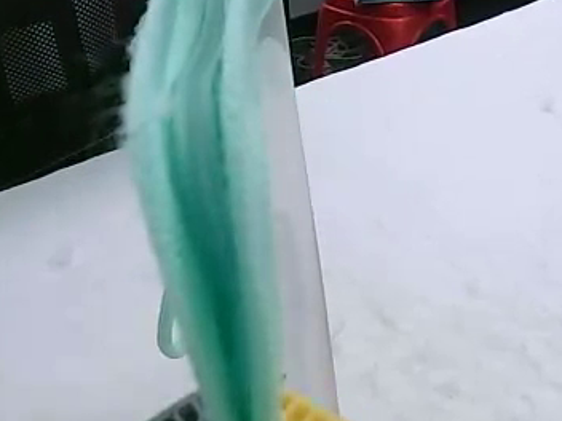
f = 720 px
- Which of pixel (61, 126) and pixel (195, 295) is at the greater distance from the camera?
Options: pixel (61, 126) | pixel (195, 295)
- pixel (61, 126)
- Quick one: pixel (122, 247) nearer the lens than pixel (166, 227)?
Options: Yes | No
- No
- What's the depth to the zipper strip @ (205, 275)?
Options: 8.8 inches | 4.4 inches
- 4.4 inches
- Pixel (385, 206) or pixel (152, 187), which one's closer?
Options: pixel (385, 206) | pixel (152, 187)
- pixel (152, 187)
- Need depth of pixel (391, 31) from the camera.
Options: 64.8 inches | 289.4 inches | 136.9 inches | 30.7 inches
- 64.8 inches
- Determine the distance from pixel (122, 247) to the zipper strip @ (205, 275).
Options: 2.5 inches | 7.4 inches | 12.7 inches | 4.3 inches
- 12.7 inches
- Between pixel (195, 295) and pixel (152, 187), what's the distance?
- 0.7 inches
